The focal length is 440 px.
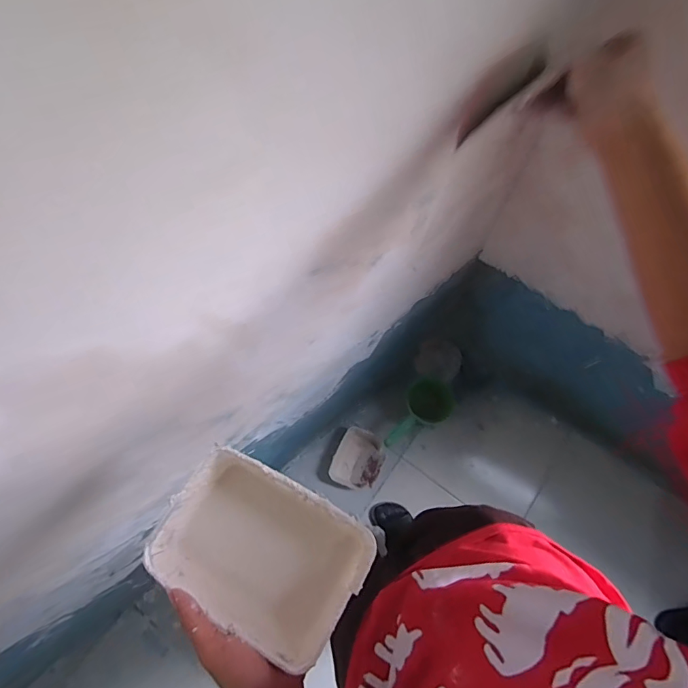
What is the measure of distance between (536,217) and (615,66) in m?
0.442

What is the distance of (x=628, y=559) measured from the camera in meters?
1.246

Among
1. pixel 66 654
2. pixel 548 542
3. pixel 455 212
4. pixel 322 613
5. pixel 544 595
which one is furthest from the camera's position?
pixel 66 654

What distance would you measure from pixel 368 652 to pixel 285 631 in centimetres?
13.9

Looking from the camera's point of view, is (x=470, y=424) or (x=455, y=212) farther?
(x=470, y=424)

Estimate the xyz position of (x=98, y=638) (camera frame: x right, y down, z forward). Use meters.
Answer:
(-0.727, 0.874, 1.297)

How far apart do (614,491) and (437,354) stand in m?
0.631

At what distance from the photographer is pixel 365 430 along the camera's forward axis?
4.416 ft

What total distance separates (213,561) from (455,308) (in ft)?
3.466

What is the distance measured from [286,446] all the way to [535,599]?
3.487ft

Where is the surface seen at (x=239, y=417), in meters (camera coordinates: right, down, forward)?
(-0.155, 0.109, 0.649)

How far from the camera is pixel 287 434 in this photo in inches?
52.60

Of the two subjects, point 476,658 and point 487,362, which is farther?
point 487,362

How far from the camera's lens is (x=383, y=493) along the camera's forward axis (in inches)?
51.72

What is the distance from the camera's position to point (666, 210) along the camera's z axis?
0.338 m

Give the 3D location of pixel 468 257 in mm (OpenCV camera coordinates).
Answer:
(260, -181, 913)

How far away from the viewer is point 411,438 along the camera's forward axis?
1.350 m

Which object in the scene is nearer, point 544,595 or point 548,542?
point 544,595

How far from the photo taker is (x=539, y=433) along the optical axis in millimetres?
1371

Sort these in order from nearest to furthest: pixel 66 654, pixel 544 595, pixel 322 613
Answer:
pixel 544 595, pixel 322 613, pixel 66 654

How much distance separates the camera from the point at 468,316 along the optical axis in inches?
51.88

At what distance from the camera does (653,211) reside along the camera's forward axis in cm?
34.4

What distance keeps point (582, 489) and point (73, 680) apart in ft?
5.137
